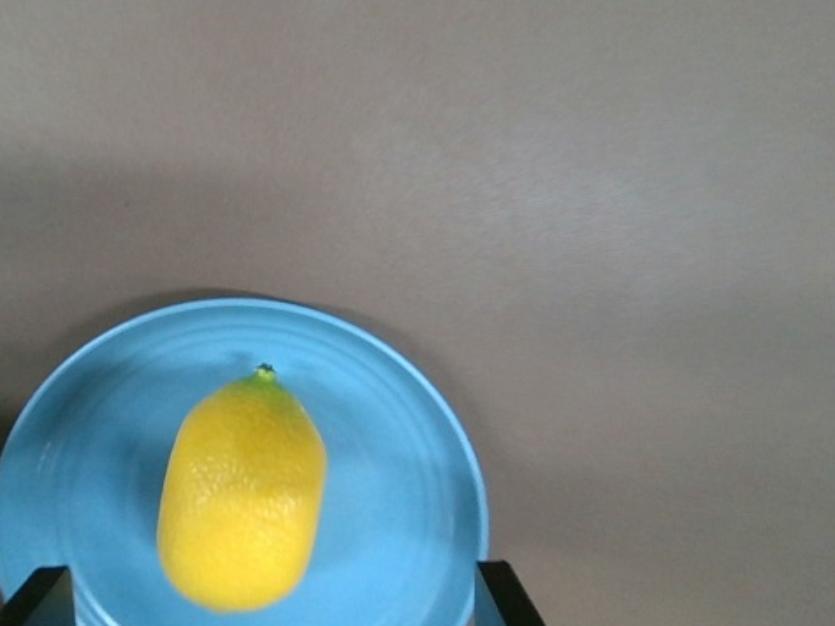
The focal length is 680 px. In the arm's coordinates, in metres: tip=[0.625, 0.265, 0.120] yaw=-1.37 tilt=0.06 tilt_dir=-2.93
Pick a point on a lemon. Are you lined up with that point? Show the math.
Lemon: pixel (243, 489)
Going straight down, the gripper lands at: (286, 467)
Gap right in the image ~ -0.015 m
Gap up in the image ~ -0.006 m
Image right, in the arm's axes = (cos(yaw), sin(yaw)) = (cos(-1.37), sin(-1.37)) = (0.199, -0.980)
Image up, in the arm's axes = (-sin(yaw), cos(yaw)) = (0.980, 0.199)
Move = gap right * image right + gap up * image up = -0.015 * (0.199, -0.980) + (-0.006) * (0.980, 0.199) = (-0.009, 0.014) m
Goal = tip + move = (0.625, 0.265) + (-0.009, 0.014) = (0.616, 0.279) m
Distance to move = sqrt((-0.009)**2 + 0.014**2) = 0.017 m
Lined up (within 0.02 m)? 0.017 < 0.02, so yes
